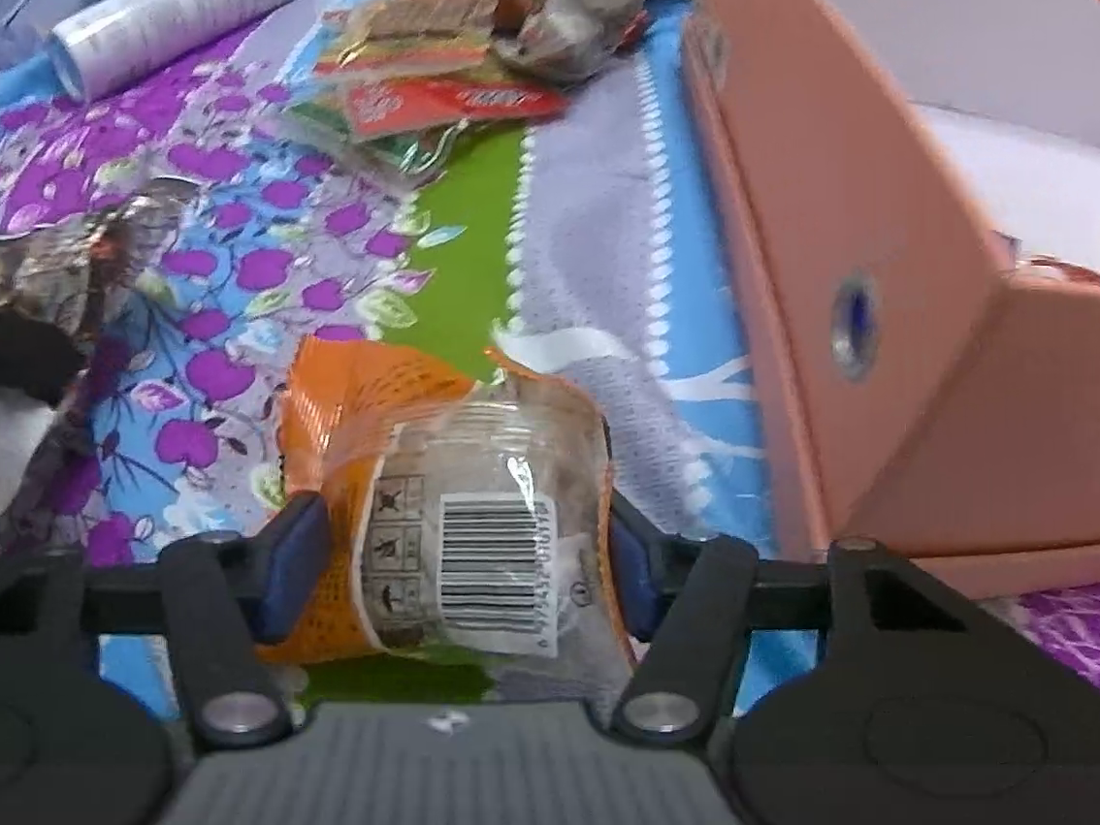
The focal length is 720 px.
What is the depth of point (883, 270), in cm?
13.5
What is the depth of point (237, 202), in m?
0.313
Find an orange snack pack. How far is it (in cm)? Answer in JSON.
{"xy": [466, 496], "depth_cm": 12.4}
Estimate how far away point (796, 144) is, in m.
0.193
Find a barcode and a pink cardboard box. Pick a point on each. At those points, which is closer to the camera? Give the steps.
Barcode: at (498, 545), depth: about 11.9 cm
Pink cardboard box: at (961, 146), depth: about 32.7 cm
Comparison: 11.9 < 32.7
Answer: barcode
